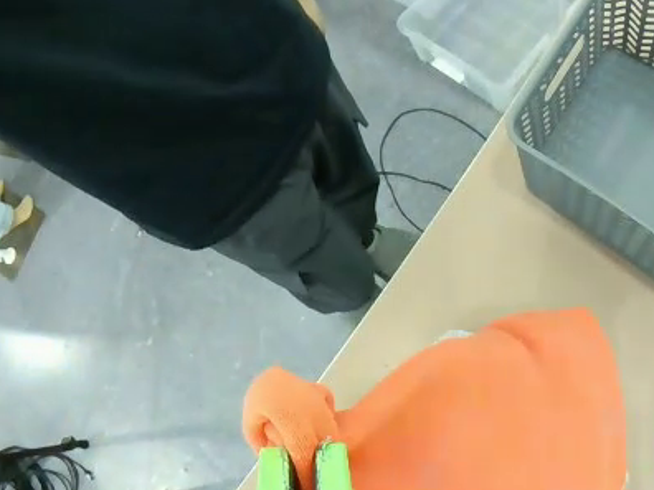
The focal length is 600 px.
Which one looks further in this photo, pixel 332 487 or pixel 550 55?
pixel 550 55

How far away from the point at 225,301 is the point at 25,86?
4.106ft

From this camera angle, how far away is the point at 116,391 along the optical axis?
1.684m

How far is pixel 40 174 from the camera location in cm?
203.8

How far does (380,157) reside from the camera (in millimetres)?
1628

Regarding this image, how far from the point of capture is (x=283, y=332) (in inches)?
61.45

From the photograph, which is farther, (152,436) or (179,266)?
(179,266)

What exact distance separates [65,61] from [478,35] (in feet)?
4.538

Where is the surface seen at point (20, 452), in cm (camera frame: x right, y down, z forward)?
(-81.4, 54.4, 138.1)

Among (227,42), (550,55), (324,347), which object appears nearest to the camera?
(550,55)

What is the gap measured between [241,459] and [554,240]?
1.193 metres

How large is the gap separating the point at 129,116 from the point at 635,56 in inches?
20.61

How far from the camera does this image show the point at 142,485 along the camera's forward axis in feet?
5.174

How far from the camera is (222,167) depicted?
65.0 cm

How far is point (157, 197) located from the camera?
631 millimetres

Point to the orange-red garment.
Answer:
(497, 436)

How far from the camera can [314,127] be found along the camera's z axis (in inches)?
30.00

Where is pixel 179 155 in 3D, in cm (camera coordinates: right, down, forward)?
(-15.0, -9.3, 59.9)
